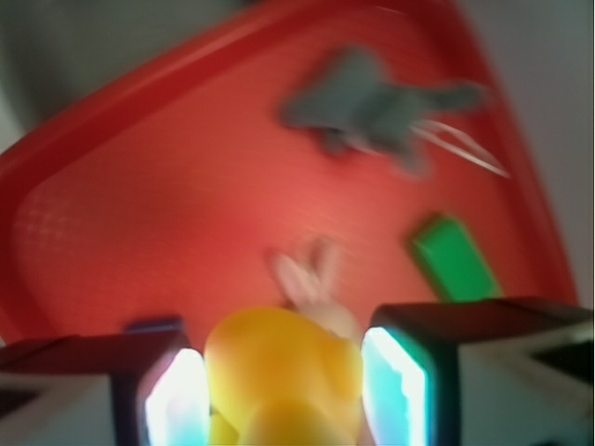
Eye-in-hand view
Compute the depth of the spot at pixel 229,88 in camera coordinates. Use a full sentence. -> The z-distance from the camera to the spot at pixel 229,88 is 0.165 m.
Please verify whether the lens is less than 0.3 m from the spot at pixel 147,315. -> Yes
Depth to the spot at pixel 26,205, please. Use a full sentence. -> The photo places the spot at pixel 26,205 at a depth of 0.154 m.
